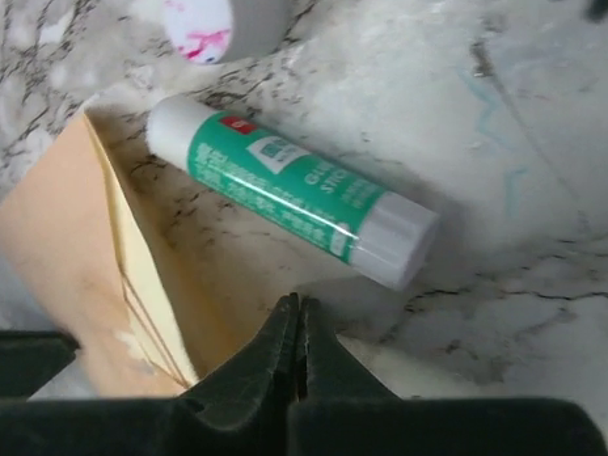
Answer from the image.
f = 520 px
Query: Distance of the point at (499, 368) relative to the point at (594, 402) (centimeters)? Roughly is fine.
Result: 2 centimeters
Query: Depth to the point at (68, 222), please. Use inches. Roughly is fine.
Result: 8 inches
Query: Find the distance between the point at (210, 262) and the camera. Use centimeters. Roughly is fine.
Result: 17 centimeters
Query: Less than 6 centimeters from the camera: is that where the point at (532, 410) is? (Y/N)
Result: Y
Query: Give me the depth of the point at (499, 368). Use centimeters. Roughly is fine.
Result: 13 centimeters
